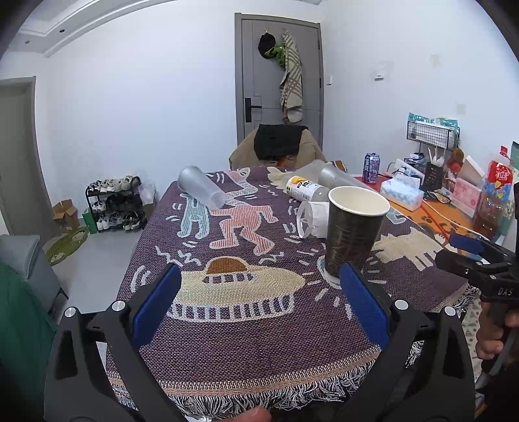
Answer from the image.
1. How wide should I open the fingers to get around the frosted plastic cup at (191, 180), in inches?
2.6 inches
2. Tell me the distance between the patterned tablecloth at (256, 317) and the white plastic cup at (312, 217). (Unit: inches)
7.8 inches
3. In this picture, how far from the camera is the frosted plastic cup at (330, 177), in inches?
22.3 inches
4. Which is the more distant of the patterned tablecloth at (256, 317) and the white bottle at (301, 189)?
the white bottle
